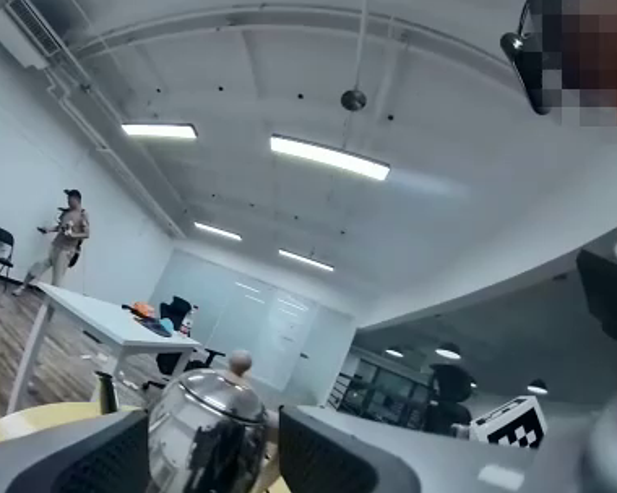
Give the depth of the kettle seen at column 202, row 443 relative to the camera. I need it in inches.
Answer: The kettle seen at column 202, row 443 sits about 5.5 in away.
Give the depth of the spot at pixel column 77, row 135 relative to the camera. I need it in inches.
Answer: The spot at pixel column 77, row 135 sits about 107.4 in away.
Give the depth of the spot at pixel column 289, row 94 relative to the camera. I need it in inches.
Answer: The spot at pixel column 289, row 94 sits about 116.4 in away.
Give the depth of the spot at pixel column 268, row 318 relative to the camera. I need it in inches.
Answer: The spot at pixel column 268, row 318 sits about 223.6 in away.
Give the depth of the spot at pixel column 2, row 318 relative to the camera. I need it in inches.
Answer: The spot at pixel column 2, row 318 sits about 42.3 in away.
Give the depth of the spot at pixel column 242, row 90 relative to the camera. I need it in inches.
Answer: The spot at pixel column 242, row 90 sits about 117.1 in away.
